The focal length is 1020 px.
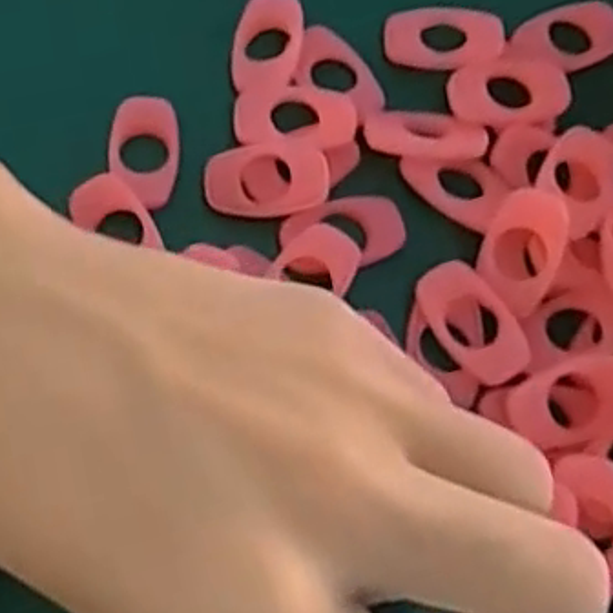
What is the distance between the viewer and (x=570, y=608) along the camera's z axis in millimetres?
167

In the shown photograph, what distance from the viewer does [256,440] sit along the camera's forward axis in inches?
6.19

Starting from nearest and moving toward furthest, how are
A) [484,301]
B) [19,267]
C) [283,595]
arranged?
[283,595] < [19,267] < [484,301]

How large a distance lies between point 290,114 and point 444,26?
0.175ft

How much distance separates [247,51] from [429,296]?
8.6 centimetres

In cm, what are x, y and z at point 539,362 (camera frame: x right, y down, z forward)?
(5.5, 1.3, 25.9)

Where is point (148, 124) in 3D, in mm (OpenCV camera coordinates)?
(-43, -50, 275)

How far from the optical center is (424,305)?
0.264m

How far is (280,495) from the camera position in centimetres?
15.2

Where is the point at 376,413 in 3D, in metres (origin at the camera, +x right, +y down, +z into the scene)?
(0.011, 0.017, 0.172)

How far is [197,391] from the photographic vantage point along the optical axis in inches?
6.41

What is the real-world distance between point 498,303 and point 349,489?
120 mm

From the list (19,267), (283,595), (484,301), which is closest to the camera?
(283,595)

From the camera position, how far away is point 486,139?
0.916 ft

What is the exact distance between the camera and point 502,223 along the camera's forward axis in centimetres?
26.5

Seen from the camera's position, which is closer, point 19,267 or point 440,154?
point 19,267

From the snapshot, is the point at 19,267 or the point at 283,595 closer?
the point at 283,595

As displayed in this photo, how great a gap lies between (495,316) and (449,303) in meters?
0.012

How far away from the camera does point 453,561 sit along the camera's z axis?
0.535ft

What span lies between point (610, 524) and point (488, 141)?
10.1 cm

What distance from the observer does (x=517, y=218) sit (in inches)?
10.38

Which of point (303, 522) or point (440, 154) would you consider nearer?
point (303, 522)

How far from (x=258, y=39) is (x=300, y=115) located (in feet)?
0.091
